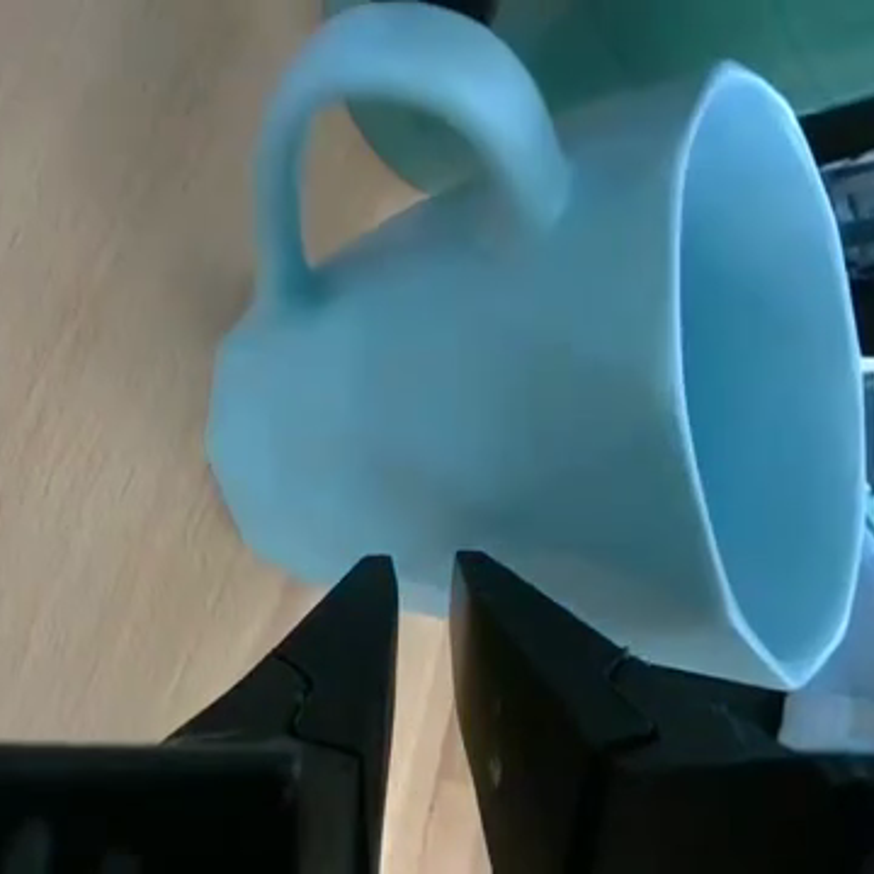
<question>Please indicate whether the light-blue mug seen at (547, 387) is to the right or left of the gripper jaws in the image.</question>
<answer>right</answer>
<question>Is the handle too far for the gripper's fingertips, given they can travel 4.1 centimetres at most?</question>
<answer>yes</answer>
<question>To bring the light-blue mug over to the handle, does the robot need to move it down or up in the image?</question>
<answer>up</answer>
